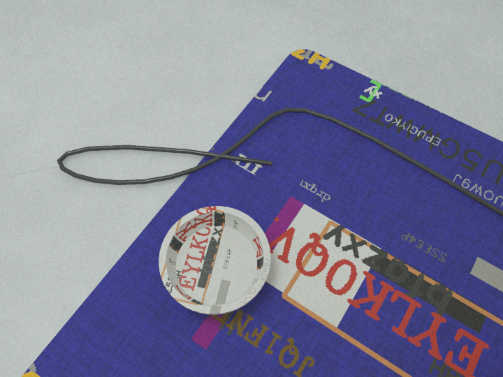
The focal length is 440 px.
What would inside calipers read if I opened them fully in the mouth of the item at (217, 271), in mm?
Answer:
Around 54 millimeters.
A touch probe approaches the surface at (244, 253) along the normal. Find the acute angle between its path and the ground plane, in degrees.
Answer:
Around 90 degrees.
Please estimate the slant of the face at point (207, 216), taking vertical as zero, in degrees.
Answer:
Around 11 degrees.
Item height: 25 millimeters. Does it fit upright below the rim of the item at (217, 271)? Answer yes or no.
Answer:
No.
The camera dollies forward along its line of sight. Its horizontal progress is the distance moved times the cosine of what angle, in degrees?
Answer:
Around 63 degrees.
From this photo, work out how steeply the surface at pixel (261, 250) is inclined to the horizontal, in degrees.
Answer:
Around 73 degrees.
